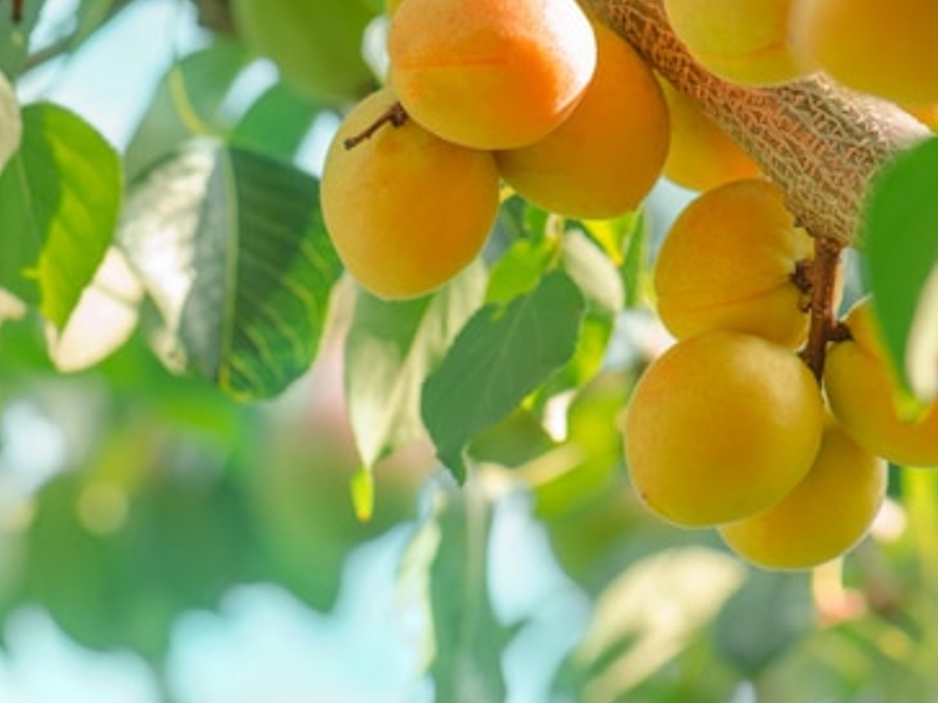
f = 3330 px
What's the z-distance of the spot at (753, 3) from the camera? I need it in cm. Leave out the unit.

73.1

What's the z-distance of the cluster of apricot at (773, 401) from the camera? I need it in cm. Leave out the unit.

77.4

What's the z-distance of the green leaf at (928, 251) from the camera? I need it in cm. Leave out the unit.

60.3

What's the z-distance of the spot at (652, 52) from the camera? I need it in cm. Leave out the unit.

83.8

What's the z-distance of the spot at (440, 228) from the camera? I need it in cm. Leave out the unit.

82.0

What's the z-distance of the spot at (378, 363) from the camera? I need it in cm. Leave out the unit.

103.0

